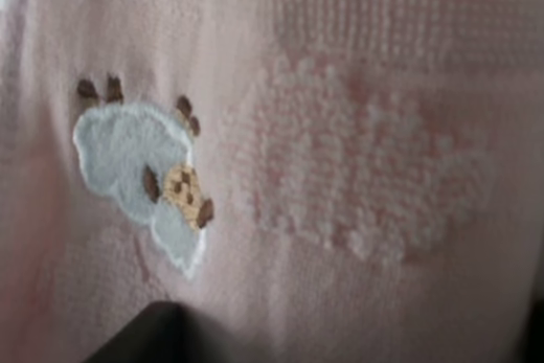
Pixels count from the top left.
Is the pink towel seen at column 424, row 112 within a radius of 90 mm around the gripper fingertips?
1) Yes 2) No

1

